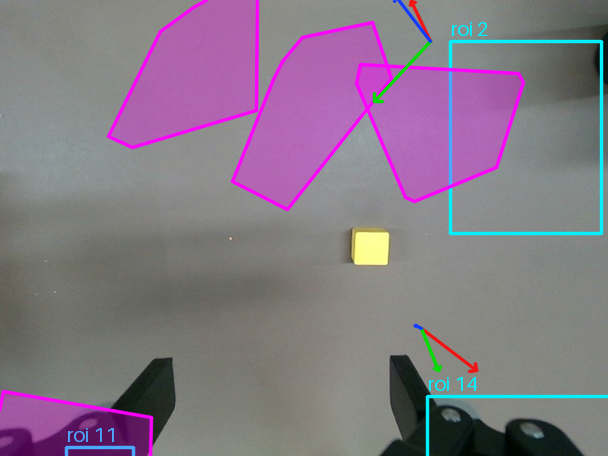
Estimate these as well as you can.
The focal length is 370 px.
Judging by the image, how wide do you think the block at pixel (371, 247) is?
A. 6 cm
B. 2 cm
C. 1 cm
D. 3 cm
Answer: A.
